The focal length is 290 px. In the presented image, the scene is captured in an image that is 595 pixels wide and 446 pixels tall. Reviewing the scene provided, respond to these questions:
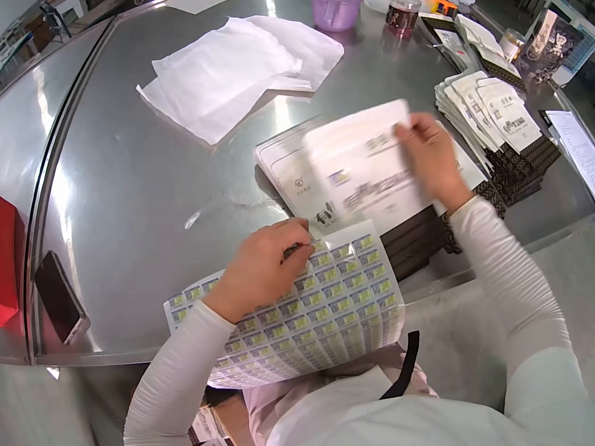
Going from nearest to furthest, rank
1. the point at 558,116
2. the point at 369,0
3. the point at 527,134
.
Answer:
the point at 527,134, the point at 558,116, the point at 369,0

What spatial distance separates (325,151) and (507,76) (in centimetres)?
54.6

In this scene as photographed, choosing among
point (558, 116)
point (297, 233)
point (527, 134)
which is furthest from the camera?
point (558, 116)

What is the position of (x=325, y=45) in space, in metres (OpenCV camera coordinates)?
(0.050, -0.402, 0.555)

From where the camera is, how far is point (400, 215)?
0.355m

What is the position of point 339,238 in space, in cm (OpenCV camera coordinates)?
(4.9, 1.9, 33.3)

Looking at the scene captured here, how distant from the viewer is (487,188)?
1.360 feet

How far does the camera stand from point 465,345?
97.6 cm

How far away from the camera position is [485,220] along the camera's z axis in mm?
276

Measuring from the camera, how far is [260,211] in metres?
0.413

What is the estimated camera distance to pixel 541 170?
0.392 m

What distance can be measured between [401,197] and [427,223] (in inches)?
2.15

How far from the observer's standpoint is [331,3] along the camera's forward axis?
50.1cm

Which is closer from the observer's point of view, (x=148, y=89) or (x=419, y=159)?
(x=419, y=159)

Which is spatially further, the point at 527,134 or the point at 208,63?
the point at 208,63

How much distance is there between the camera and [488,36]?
0.549 meters

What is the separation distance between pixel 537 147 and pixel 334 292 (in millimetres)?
522

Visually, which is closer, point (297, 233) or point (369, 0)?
point (297, 233)

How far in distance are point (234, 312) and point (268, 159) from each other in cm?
21.5

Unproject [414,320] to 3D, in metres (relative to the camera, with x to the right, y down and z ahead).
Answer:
(0.462, 0.395, 1.033)

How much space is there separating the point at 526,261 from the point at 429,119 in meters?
0.214

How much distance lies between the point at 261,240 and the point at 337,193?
0.114m

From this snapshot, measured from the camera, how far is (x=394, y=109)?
12.64 inches
